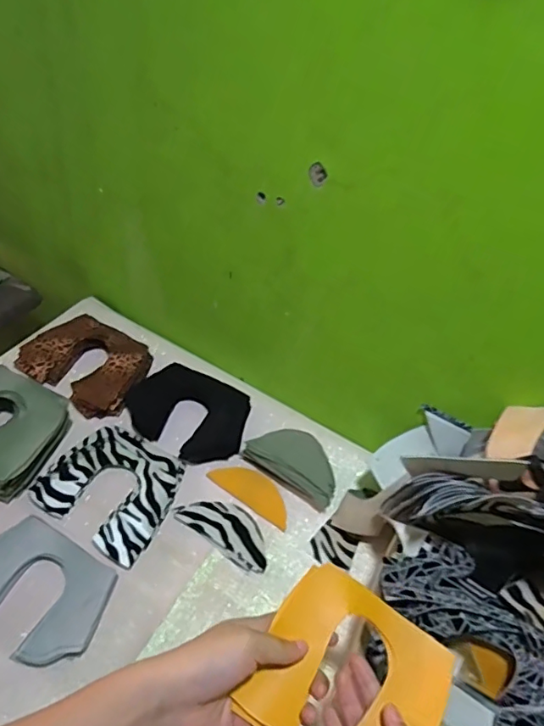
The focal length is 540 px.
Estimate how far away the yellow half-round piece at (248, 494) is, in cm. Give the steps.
Edges: (207, 472), (286, 529)
Physical size ≈ 12.2 cm
Size in pixels = √((286 - 207)² + (529 - 472)²) = 97 px
Depth = focal length × physical size / size in pixels = 540 × 12.2 / 97 = 67.9 cm
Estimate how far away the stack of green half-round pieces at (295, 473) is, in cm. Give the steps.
Edges: (245, 442), (330, 502)
Physical size ≈ 13.1 cm
Size in pixels = √((330 - 245)² + (502 - 442)²) = 104 px
Depth = focal length × physical size / size in pixels = 540 × 13.1 / 104 = 68.0 cm
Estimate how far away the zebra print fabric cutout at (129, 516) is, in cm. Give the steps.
Edges: (61, 455), (160, 526)
Physical size ≈ 14.9 cm
Size in pixels = √((160 - 61)² + (526 - 455)²) = 122 px
Depth = focal length × physical size / size in pixels = 540 × 14.9 / 122 = 66.0 cm
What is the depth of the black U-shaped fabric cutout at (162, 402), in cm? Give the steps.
Edges: (128, 392), (241, 444)
Physical size ≈ 16.9 cm
Size in pixels = √((241 - 128)² + (444 - 392)²) = 124 px
Depth = focal length × physical size / size in pixels = 540 × 16.9 / 124 = 73.6 cm
